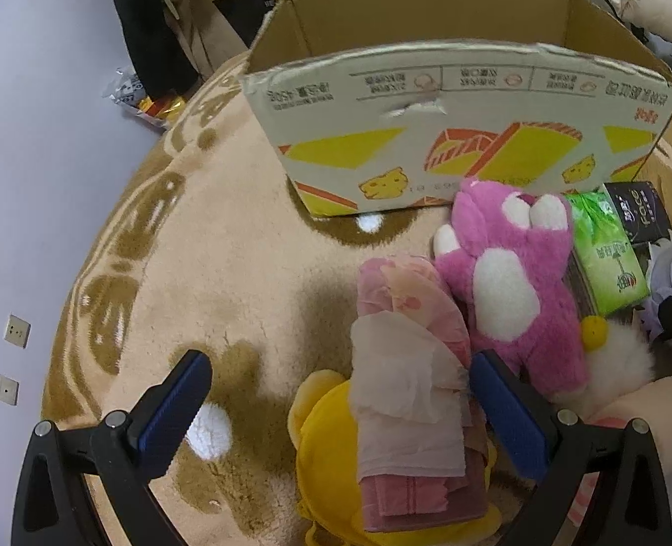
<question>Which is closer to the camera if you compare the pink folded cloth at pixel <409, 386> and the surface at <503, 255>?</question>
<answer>The pink folded cloth at pixel <409, 386>.</answer>
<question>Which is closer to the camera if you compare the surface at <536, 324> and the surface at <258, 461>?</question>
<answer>The surface at <536, 324>.</answer>
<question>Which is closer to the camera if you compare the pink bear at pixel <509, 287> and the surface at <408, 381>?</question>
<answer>The surface at <408, 381>.</answer>
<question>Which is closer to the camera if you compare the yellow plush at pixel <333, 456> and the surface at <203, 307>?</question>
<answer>The yellow plush at pixel <333, 456>.</answer>
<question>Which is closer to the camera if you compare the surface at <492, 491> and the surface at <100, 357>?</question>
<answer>The surface at <492, 491>.</answer>
